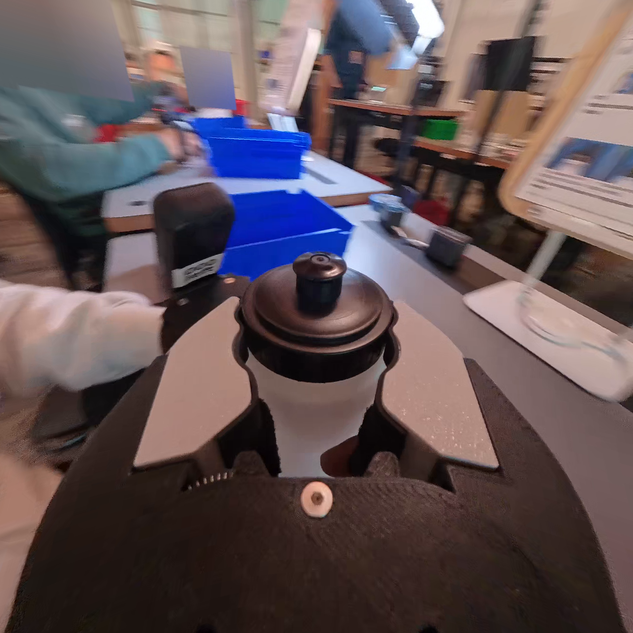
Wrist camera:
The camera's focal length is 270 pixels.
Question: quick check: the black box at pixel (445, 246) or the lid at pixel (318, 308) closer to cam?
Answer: lid

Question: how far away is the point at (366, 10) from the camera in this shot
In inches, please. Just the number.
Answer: 29.0

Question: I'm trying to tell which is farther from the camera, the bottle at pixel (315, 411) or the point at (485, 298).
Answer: point at (485, 298)

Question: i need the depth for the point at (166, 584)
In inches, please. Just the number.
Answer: 1.6

